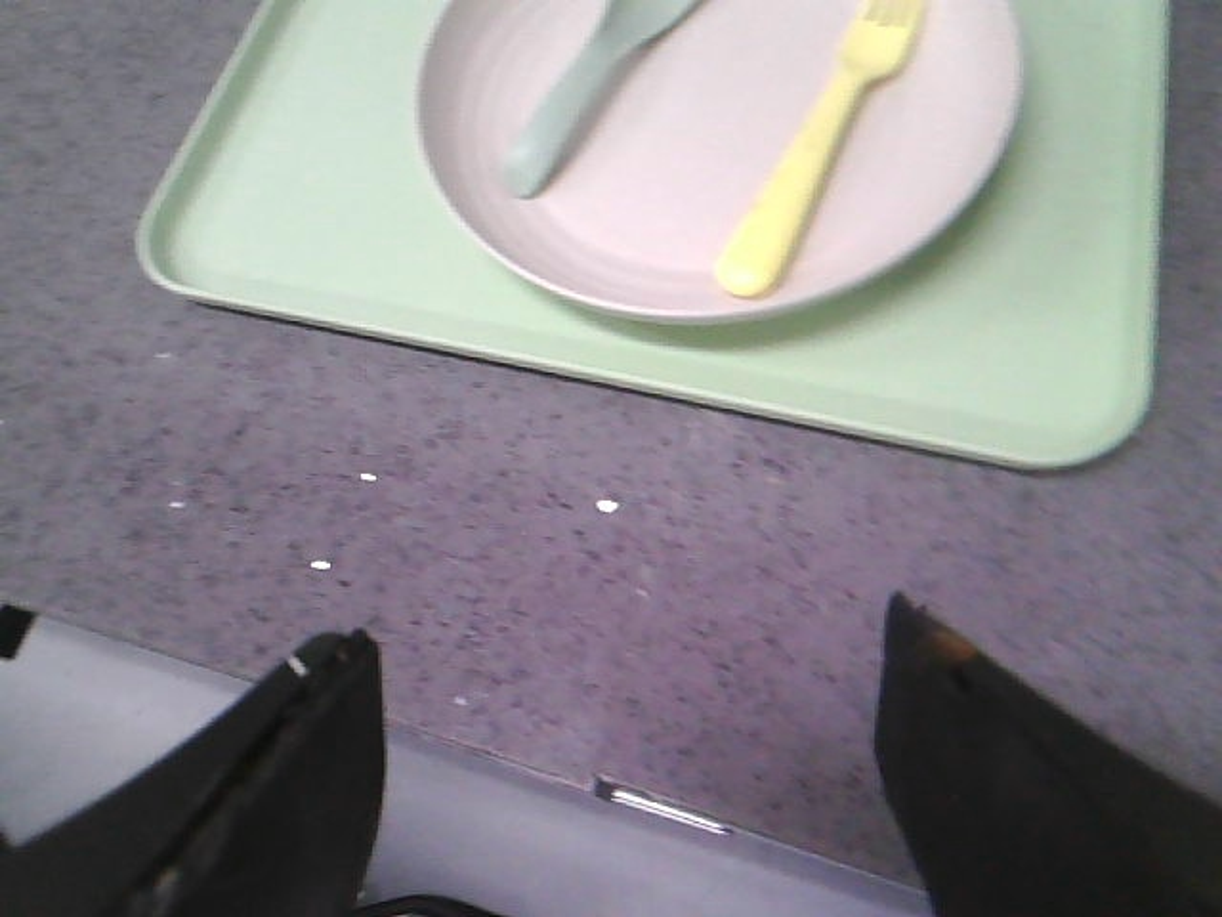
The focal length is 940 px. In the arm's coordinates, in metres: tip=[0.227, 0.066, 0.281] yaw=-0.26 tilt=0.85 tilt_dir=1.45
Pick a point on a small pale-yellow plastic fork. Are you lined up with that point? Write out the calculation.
Small pale-yellow plastic fork: at (875, 48)
Spot straight below the gripper: (732, 831)
Offset right in the image ≈ 0.081 m
Offset up in the image ≈ 0.284 m
Image right, in the arm's axes = (cos(yaw), sin(yaw)) = (cos(-0.26), sin(-0.26)) = (0.966, -0.257)
Image up, in the arm's axes = (-sin(yaw), cos(yaw)) = (0.257, 0.966)
Move = offset right * image right + offset up * image up = 0.081 * (0.966, -0.257) + 0.284 * (0.257, 0.966) = (0.151, 0.254) m
New position = tip + move = (0.227, 0.066) + (0.151, 0.254) = (0.378, 0.320) m
Length of the move = sqrt(0.151^2 + 0.254^2) = 0.295 m
Lined up (within 0.02 m)? 0.295 >= 0.02, so no
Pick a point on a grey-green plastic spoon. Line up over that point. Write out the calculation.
Grey-green plastic spoon: at (548, 148)
Spot straight below the gripper: (732, 831)
Offset right in the image ≈ -0.051 m
Offset up in the image ≈ 0.253 m
Image right, in the arm's axes = (cos(yaw), sin(yaw)) = (cos(-0.26), sin(-0.26)) = (0.966, -0.257)
Image up, in the arm's axes = (-sin(yaw), cos(yaw)) = (0.257, 0.966)
Move = offset right * image right + offset up * image up = -0.051 * (0.966, -0.257) + 0.253 * (0.257, 0.966) = (0.016, 0.258) m
New position = tip + move = (0.227, 0.066) + (0.016, 0.258) = (0.243, 0.324) m
Length of the move = sqrt(0.016^2 + 0.258^2) = 0.258 m
Lined up before moving (within 0.02 m)? 0.258 >= 0.02, so no
